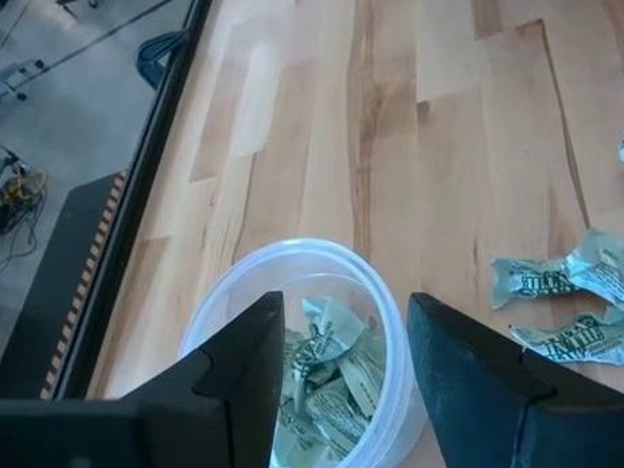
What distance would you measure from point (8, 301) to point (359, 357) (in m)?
2.508

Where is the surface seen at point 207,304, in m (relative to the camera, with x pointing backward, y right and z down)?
(-0.203, -0.049, 0.033)

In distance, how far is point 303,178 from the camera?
1.097 ft

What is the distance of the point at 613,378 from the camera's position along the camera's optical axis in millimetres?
186

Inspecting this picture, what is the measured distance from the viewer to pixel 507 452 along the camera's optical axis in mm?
63

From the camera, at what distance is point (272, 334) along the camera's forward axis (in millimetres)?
85

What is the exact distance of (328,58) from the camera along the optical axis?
1.272 feet

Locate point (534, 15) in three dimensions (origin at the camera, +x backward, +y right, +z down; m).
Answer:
(-0.296, 0.152, -0.149)

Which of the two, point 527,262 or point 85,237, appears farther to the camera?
point 85,237

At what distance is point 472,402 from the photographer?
7.3 cm

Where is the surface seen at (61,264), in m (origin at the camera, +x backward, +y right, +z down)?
(-2.058, -1.201, 0.145)

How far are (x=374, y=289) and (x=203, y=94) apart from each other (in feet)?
1.223

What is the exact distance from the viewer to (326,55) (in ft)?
1.286

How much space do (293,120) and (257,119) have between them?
4.5cm

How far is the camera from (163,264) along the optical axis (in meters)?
0.371

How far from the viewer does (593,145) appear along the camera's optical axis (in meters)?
0.236

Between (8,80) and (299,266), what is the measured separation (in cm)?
418.2

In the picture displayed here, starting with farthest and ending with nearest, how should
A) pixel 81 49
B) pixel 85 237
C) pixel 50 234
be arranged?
1. pixel 81 49
2. pixel 50 234
3. pixel 85 237

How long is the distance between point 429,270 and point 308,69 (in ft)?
0.771

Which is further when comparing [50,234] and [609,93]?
[50,234]

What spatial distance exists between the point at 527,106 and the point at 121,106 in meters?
2.647

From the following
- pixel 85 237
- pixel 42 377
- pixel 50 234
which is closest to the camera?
pixel 42 377

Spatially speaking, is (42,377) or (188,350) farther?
(42,377)
